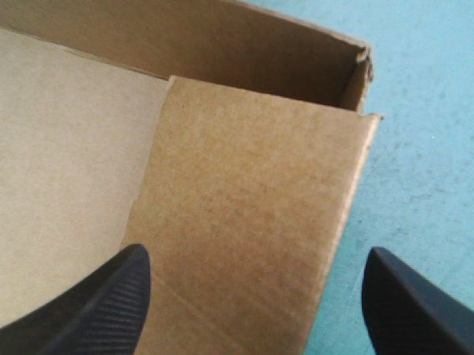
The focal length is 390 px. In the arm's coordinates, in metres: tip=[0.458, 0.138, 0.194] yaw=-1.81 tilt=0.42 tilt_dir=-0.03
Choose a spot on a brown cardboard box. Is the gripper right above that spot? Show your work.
Brown cardboard box: at (234, 189)
Going straight down, the gripper lands at: (256, 273)
Error right in the image ≈ -0.010 m
Error up in the image ≈ 0.026 m
Image right, in the arm's axes = (cos(yaw), sin(yaw)) = (cos(-1.81), sin(-1.81)) = (-0.237, -0.972)
Image up, in the arm's axes = (-sin(yaw), cos(yaw)) = (0.972, -0.237)
Move = error right * image right + error up * image up = -0.010 * (-0.237, -0.972) + 0.026 * (0.972, -0.237) = (0.028, 0.004) m
New position = tip + move = (0.458, 0.138) + (0.028, 0.004) = (0.486, 0.142) m
Distance to move = sqrt(0.028^2 + 0.004^2) = 0.028 m
Lined up (within 0.02 m)? 0.028 >= 0.02, so no
